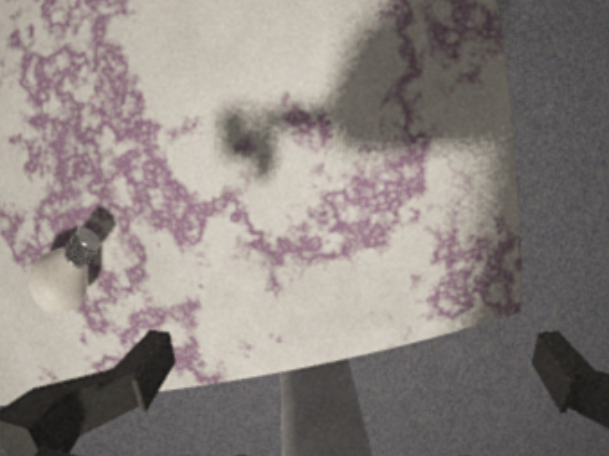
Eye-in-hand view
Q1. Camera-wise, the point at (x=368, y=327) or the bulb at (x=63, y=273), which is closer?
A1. bulb at (x=63, y=273)

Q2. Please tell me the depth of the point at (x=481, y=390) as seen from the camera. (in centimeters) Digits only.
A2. 132.1

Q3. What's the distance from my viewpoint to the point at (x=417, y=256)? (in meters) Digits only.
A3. 0.219

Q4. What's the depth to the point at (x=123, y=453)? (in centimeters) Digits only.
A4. 134.6

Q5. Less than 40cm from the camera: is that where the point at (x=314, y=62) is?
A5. yes

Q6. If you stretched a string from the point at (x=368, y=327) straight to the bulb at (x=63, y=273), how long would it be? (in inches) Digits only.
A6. 6.1

